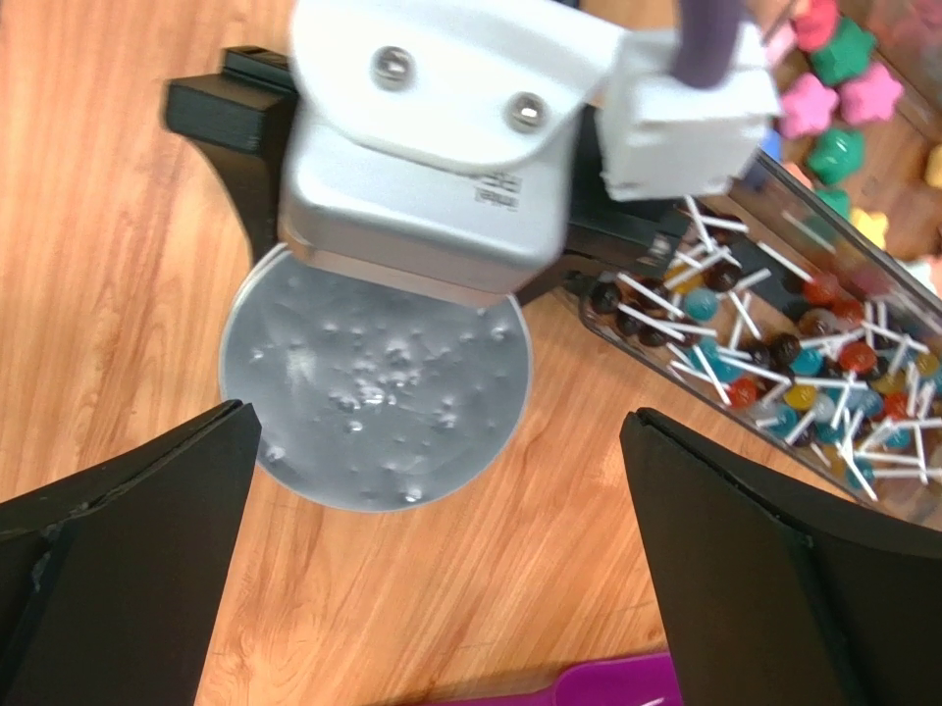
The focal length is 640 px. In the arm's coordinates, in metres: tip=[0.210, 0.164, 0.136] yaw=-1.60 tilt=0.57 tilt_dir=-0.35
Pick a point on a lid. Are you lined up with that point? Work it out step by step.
Lid: pixel (373, 398)
Where the gripper would land: (420, 385)
Gap right in the image ~ -0.013 m
Gap up in the image ~ -0.002 m
Image right, in the arm's axes = (cos(yaw), sin(yaw)) = (cos(-1.60), sin(-1.60)) = (-0.029, -1.000)
Image up, in the arm's axes = (-sin(yaw), cos(yaw)) = (1.000, -0.029)
Move = gap right * image right + gap up * image up = -0.013 * (-0.029, -1.000) + (-0.002) * (1.000, -0.029) = (-0.002, 0.013) m
Goal = tip + move = (0.210, 0.164) + (-0.002, 0.013) = (0.208, 0.177) m
Length of the move = sqrt((-0.002)**2 + 0.013**2) = 0.013 m
Lined up (within 0.02 m)? 0.013 < 0.02, so yes
